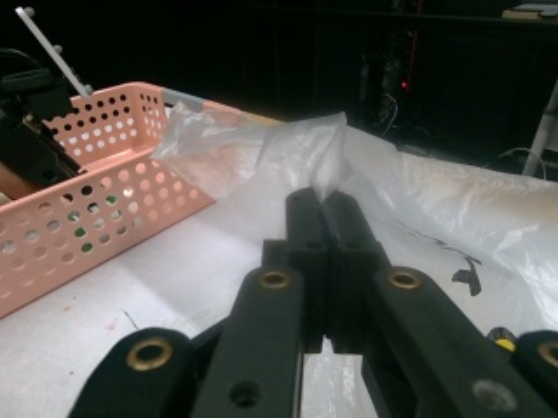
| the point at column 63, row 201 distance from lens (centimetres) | 27 |
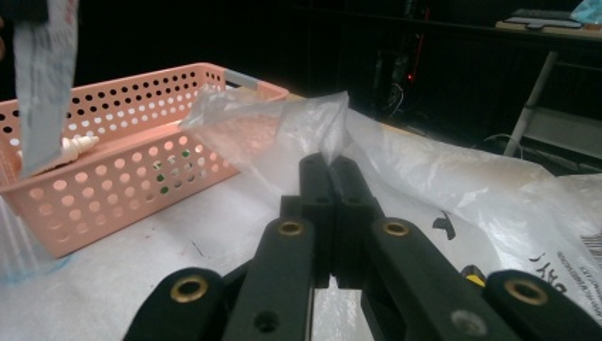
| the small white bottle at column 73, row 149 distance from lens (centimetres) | 38 |
